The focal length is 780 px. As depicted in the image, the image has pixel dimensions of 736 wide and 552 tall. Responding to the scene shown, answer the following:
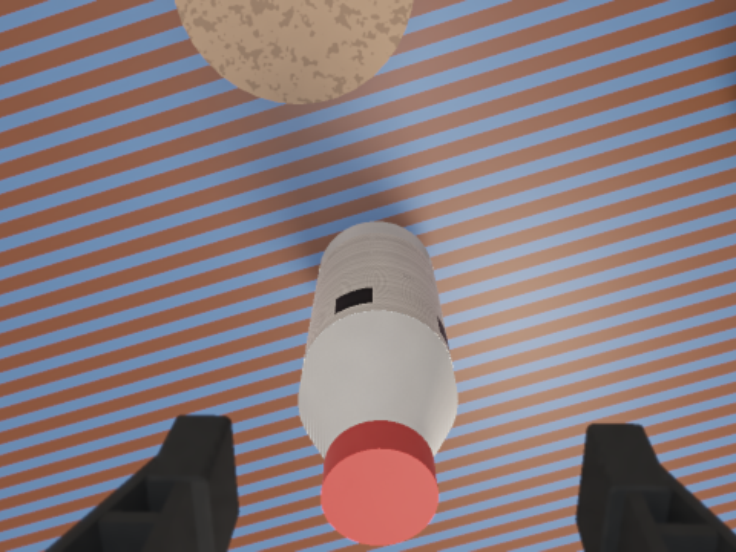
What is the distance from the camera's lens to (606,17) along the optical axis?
0.977ft

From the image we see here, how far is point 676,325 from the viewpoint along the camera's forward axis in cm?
34.7

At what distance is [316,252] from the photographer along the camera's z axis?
335 mm

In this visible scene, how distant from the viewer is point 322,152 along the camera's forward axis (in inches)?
12.54

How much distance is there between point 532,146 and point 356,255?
87 millimetres

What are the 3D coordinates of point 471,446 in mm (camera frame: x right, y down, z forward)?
(49, 81, 372)

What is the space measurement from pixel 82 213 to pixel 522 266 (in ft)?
0.610

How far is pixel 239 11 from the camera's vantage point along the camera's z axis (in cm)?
29.4

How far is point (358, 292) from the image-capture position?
26.2 cm

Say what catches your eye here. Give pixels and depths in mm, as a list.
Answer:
- bottle [377, 384]: 218 mm

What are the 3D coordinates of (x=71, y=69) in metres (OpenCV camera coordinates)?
(-0.114, -0.079, 0.307)

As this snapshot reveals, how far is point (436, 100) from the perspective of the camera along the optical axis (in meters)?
0.310

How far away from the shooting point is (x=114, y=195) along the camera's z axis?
32.6 cm

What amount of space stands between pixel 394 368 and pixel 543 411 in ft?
0.538
